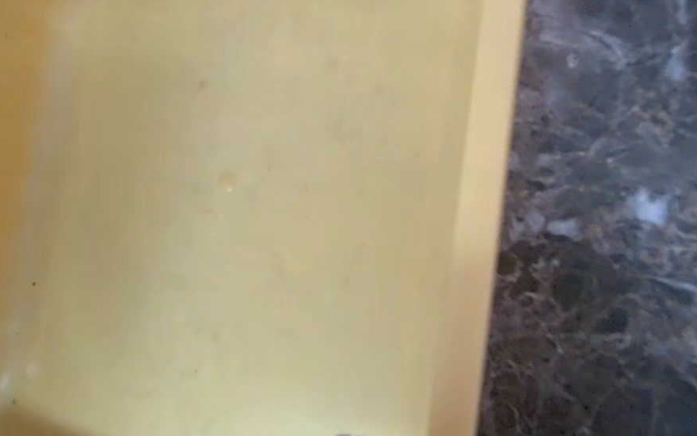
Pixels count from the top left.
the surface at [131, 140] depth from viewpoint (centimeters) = 17
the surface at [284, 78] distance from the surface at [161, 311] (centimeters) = 7
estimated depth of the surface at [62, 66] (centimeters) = 18
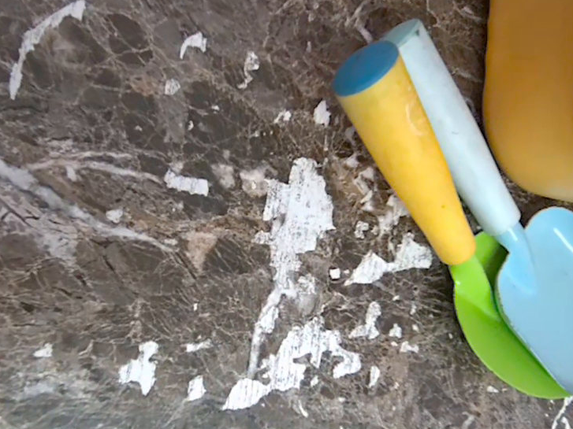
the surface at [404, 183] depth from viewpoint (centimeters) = 22
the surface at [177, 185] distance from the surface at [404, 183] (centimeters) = 9
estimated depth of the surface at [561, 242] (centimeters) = 29
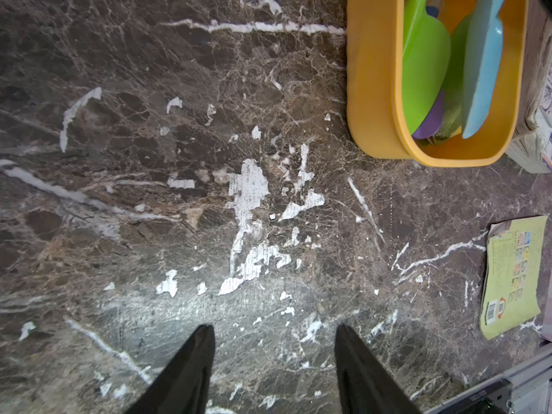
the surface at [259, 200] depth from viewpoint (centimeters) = 19
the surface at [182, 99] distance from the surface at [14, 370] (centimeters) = 19
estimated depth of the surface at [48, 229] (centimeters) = 14
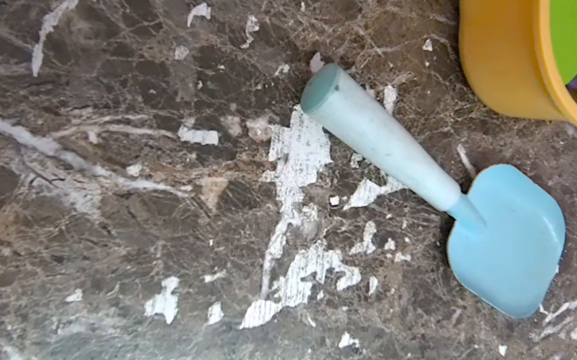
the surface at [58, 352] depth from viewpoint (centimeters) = 19
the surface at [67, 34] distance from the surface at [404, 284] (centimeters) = 20
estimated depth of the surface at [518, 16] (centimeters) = 21
